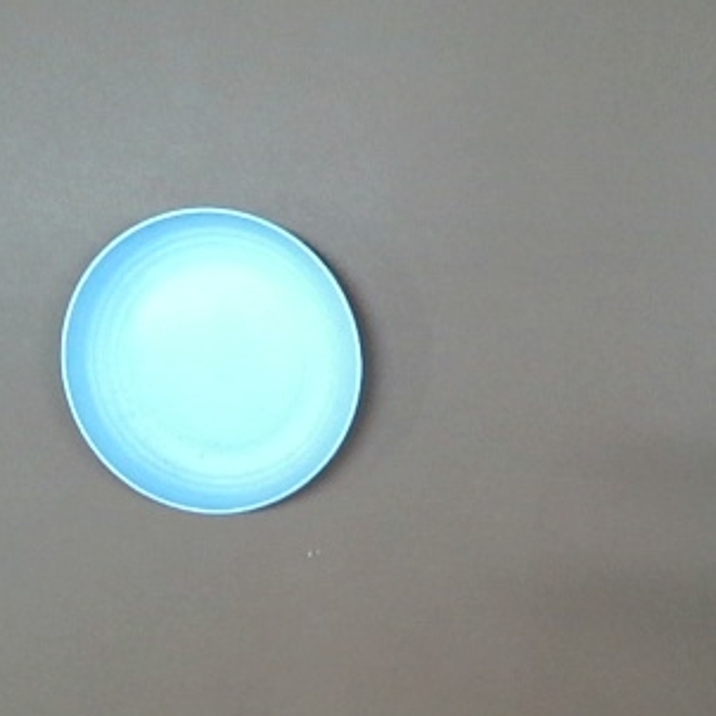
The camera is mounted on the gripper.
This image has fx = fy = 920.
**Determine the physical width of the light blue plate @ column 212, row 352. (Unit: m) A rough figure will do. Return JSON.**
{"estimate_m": 0.20}

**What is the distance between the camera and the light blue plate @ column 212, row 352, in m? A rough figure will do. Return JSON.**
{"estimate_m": 0.61}

